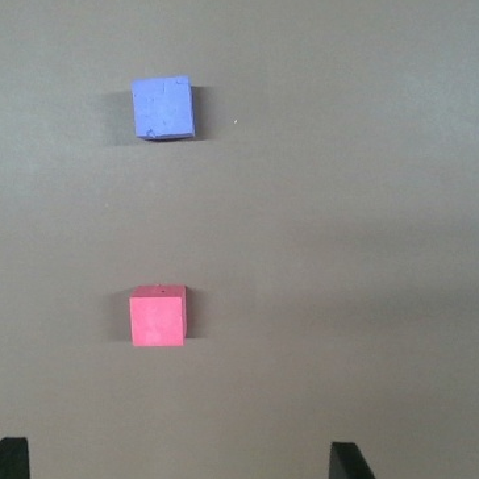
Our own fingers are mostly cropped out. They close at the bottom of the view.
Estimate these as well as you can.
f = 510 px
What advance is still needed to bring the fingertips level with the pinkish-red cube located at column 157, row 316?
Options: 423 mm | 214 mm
423 mm
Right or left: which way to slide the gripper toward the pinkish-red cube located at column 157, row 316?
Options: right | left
left
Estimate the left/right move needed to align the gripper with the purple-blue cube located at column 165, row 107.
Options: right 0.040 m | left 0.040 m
left 0.040 m
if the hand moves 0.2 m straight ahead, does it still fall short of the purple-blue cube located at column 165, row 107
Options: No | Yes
Yes
